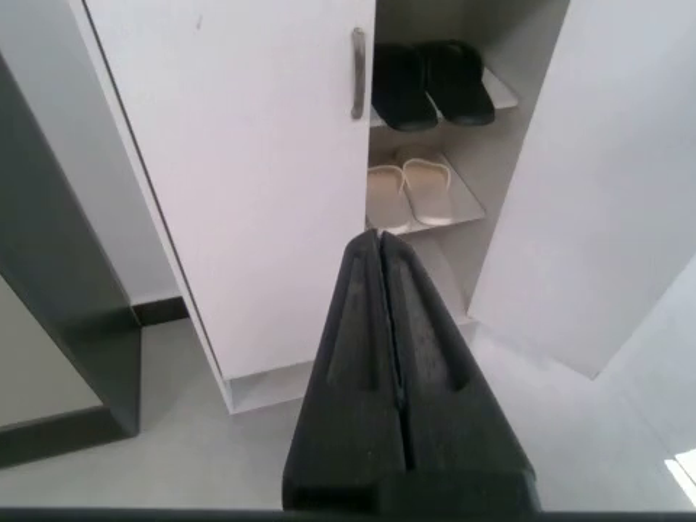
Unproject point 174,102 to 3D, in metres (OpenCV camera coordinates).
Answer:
(-0.162, -0.147, 0.442)

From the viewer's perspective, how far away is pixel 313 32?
431 mm

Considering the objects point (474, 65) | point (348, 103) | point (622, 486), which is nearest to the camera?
point (348, 103)

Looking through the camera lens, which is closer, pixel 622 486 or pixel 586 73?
pixel 586 73

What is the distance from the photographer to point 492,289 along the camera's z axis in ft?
2.64

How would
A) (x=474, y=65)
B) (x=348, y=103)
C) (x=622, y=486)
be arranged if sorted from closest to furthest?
(x=348, y=103) < (x=474, y=65) < (x=622, y=486)

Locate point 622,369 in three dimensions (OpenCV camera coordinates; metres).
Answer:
(0.549, 0.217, 0.962)

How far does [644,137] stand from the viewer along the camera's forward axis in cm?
53.1

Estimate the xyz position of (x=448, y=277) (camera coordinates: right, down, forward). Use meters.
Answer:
(0.196, 0.033, 0.945)

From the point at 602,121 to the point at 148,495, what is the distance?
88.7 centimetres

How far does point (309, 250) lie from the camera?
63.0 cm

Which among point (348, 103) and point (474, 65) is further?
point (474, 65)

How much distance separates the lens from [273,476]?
837 millimetres

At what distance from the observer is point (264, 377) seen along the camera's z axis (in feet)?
3.05

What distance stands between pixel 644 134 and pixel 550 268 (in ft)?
0.79

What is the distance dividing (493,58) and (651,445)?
732 mm

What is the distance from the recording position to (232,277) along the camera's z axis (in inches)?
24.77

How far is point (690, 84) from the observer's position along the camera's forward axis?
0.48 meters

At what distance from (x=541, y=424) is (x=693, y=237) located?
1.540 ft

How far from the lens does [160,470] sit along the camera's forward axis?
0.84 metres

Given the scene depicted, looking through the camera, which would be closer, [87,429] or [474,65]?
[474,65]

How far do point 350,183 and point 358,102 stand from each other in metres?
0.11

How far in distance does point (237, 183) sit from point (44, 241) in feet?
1.05
